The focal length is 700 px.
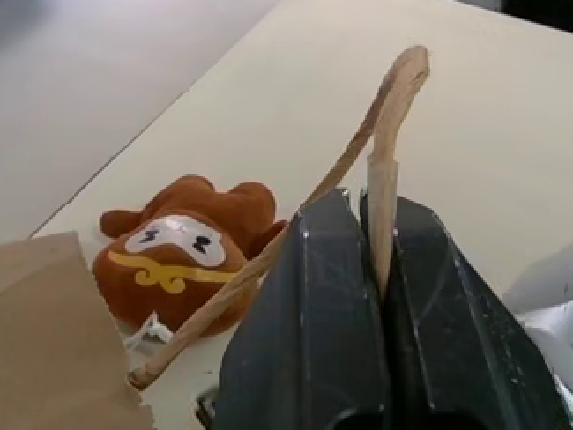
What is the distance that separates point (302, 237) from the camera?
0.08 metres

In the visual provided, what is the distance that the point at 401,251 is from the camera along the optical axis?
7.4 centimetres

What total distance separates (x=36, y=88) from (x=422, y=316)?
43.1 cm

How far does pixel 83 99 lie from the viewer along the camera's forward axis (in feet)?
1.47

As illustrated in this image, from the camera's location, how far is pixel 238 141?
1.422ft

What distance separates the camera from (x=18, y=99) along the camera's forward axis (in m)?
0.44

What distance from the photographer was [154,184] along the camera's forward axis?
0.39m

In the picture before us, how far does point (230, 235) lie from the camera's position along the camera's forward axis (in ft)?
1.06

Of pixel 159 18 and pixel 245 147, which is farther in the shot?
pixel 159 18

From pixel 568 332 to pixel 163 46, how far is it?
0.41 meters

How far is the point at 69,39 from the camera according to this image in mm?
505

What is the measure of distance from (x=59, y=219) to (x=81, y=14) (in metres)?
0.24

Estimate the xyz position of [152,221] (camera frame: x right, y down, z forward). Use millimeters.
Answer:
(-60, 2, 311)

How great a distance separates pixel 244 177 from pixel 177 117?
0.07 m

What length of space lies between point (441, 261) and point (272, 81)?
0.43 metres

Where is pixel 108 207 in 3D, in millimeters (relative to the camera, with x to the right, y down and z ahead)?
(-95, -5, 372)

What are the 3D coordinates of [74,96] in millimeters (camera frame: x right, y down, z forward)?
(-137, -78, 448)

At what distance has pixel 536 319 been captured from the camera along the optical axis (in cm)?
18.6

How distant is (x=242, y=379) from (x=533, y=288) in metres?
0.17
